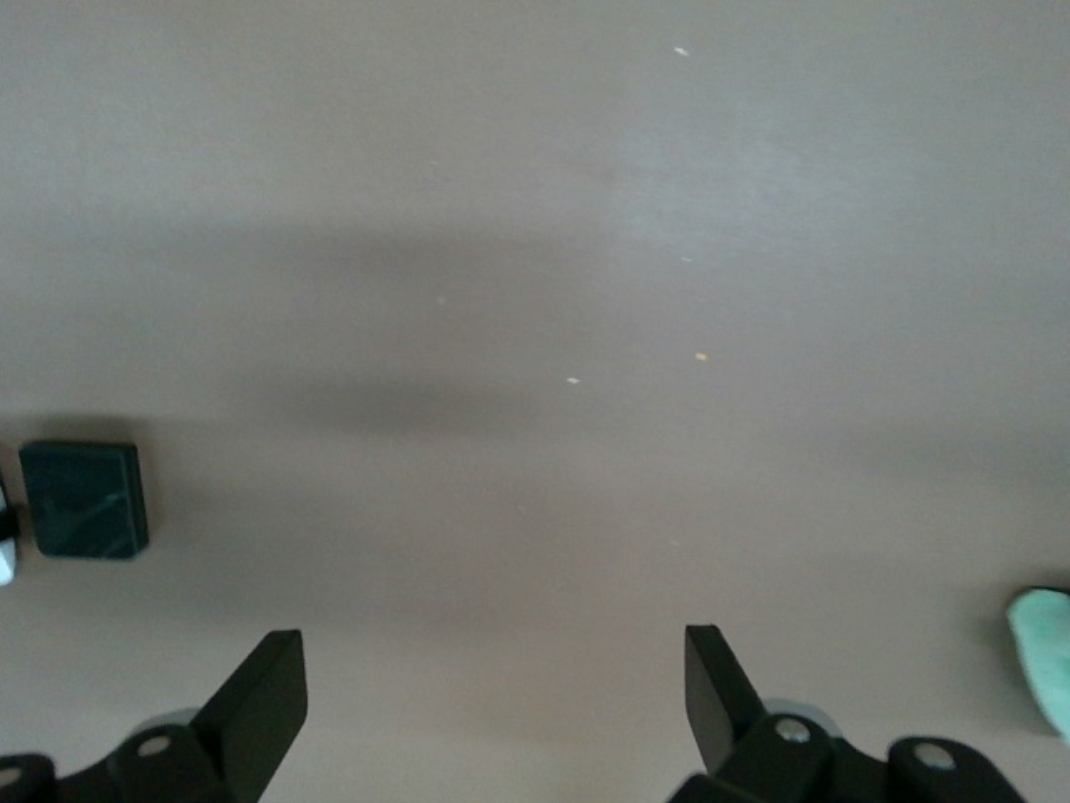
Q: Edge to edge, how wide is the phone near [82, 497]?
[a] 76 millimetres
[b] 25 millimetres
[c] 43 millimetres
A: [a] 76 millimetres
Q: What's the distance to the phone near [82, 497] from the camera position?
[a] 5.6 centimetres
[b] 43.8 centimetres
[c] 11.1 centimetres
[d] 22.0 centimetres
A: [b] 43.8 centimetres
